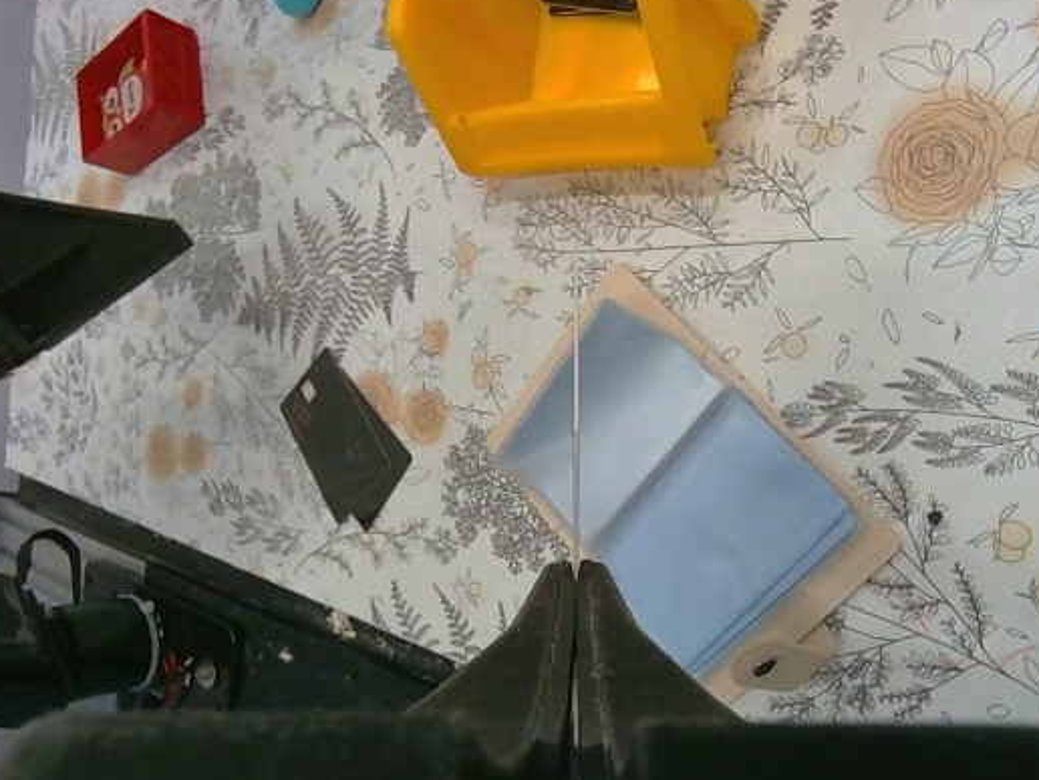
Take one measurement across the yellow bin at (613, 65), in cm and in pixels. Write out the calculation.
True span ≈ 12.3 cm
Opposite edges: (413, 80), (729, 80)
Span in pixels = 729 - 413 = 316 px
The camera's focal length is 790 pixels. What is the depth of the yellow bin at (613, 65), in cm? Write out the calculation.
Distance from the camera = focal length * true span / span in pixels = 790 * 12.3 / 316 = 30.8 cm
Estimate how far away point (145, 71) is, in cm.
49.4
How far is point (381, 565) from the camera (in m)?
0.418
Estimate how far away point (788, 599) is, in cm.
28.7
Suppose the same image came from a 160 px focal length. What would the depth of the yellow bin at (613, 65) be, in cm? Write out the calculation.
Distance from the camera = focal length * true span / span in pixels = 160 * 12.3 / 316 = 6.2 cm
